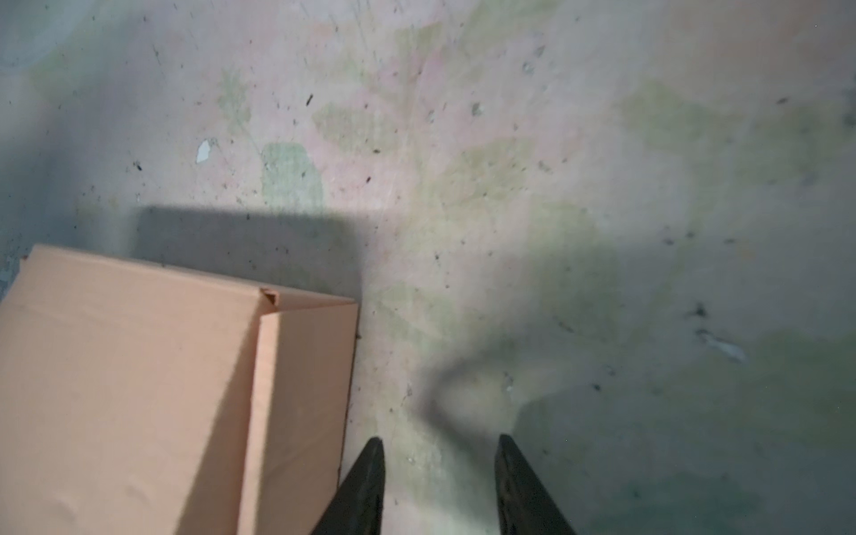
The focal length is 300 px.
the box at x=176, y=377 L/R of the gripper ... Left.
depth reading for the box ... 9cm.
